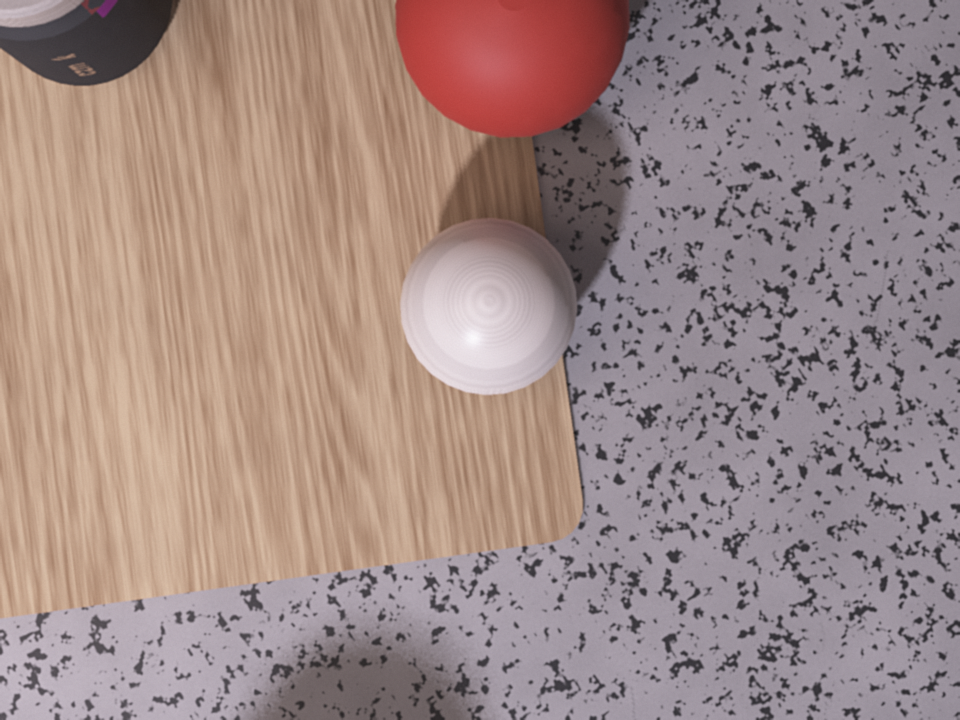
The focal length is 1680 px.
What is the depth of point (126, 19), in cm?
52.1
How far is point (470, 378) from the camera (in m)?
0.52
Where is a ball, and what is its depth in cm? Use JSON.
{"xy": [488, 306], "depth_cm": 51.2}
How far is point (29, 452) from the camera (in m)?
0.57
